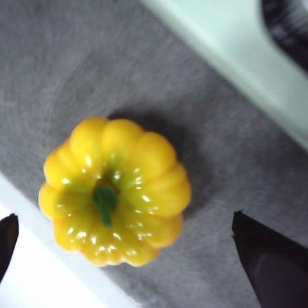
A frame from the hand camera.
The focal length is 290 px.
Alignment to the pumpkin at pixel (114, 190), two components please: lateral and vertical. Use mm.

Left by 6 mm, up by 2 mm

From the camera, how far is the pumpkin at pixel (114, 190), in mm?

144 mm

